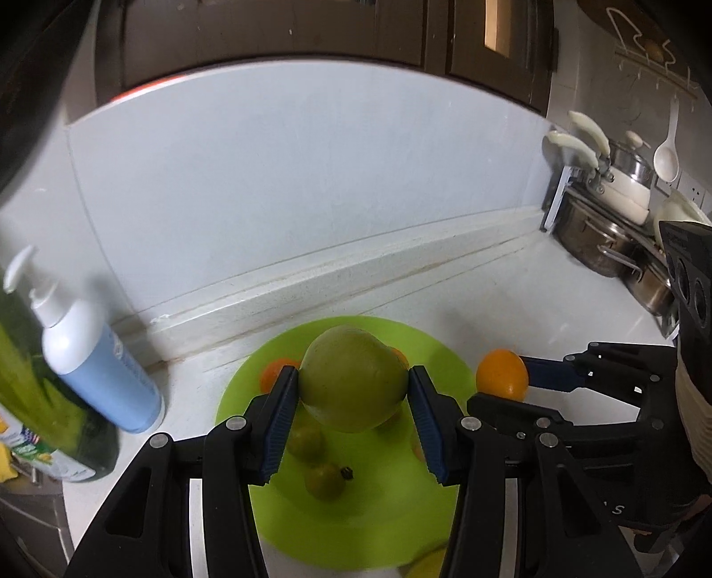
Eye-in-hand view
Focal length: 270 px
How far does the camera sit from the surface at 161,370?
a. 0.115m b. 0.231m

b.

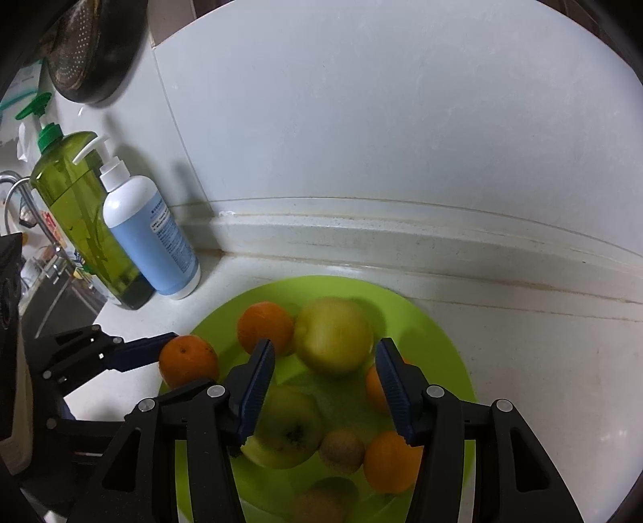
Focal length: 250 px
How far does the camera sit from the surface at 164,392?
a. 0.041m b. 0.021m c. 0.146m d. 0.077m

c.

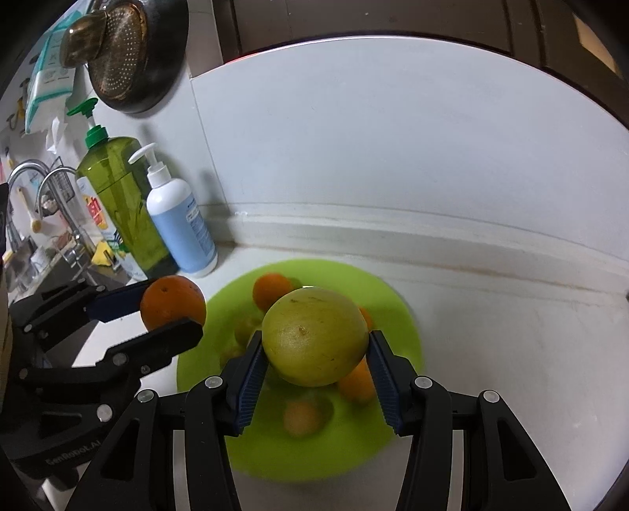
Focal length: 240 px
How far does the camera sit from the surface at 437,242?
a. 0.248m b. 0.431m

a.

